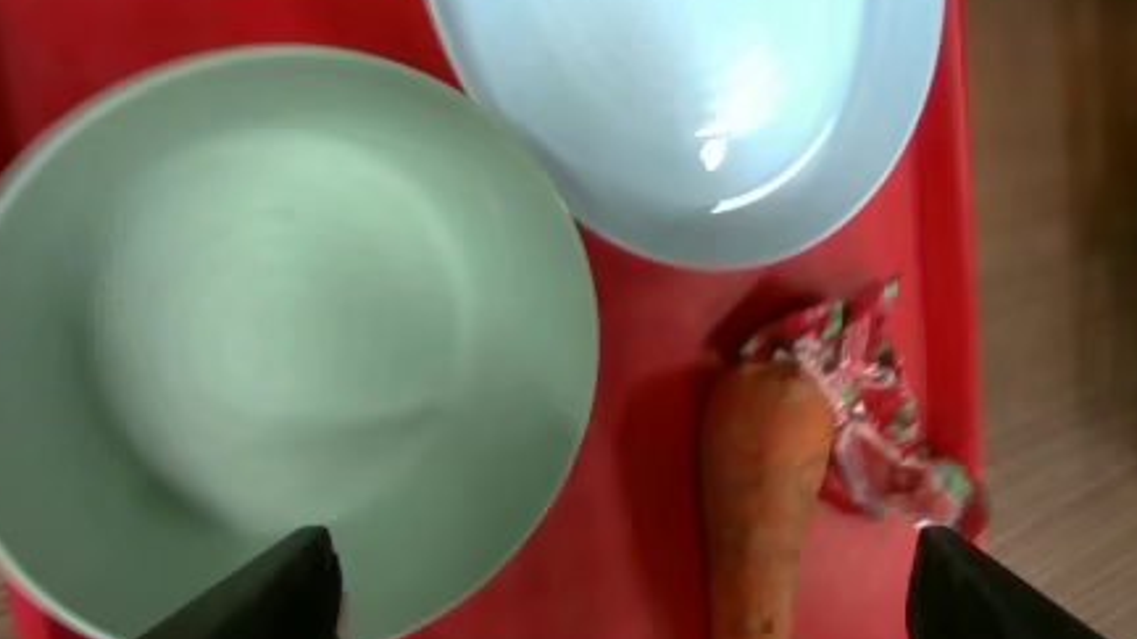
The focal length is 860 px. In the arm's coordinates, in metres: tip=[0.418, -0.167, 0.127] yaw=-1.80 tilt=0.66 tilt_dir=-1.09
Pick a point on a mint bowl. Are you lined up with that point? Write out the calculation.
Mint bowl: at (264, 345)
Where the gripper would land if lowered straight down: (350, 382)
Error right in the picture ≈ -0.020 m
Error up in the picture ≈ 0.010 m
Picture right, in the arm's axes = (cos(yaw), sin(yaw)) = (cos(-1.80), sin(-1.80)) = (-0.227, -0.974)
Picture up, in the arm's axes = (-sin(yaw), cos(yaw)) = (0.974, -0.227)
Move = error right × picture right + error up × picture up = -0.020 × (-0.227, -0.974) + 0.010 × (0.974, -0.227) = (0.014, 0.017) m
Goal = tip + move = (0.418, -0.167) + (0.014, 0.017) = (0.432, -0.150) m
Length of the move = √(0.014² + 0.017²) = 0.022 m
Lined up (within 0.02 m)? 0.022 ≥ 0.02, so no
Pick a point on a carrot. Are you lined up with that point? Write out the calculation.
Carrot: at (756, 532)
Where the gripper would land if lowered straight down: (350, 382)
Error right in the picture ≈ 0.111 m
Error up in the picture ≈ -0.050 m
Picture right, in the arm's axes = (cos(yaw), sin(yaw)) = (cos(-1.80), sin(-1.80)) = (-0.227, -0.974)
Picture up, in the arm's axes = (-sin(yaw), cos(yaw)) = (0.974, -0.227)
Move = error right × picture right + error up × picture up = 0.111 × (-0.227, -0.974) + (-0.050) × (0.974, -0.227) = (-0.074, -0.097) m
Goal = tip + move = (0.418, -0.167) + (-0.074, -0.097) = (0.344, -0.264) m
Length of the move = √((-0.074)² + (-0.097)²) = 0.122 m
Lined up (within 0.02 m)? 0.122 ≥ 0.02, so no
